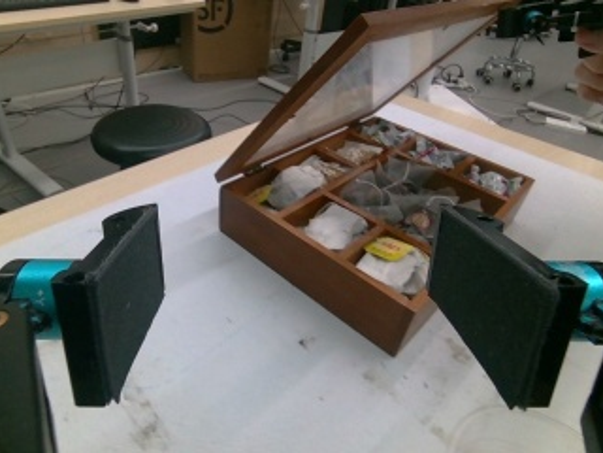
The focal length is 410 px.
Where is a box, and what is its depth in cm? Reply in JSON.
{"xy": [225, 33], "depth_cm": 247.2}
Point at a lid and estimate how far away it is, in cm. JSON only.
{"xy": [394, 42], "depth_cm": 28.8}
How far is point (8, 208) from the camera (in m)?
1.450
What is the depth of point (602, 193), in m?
0.506
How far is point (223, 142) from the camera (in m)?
0.575
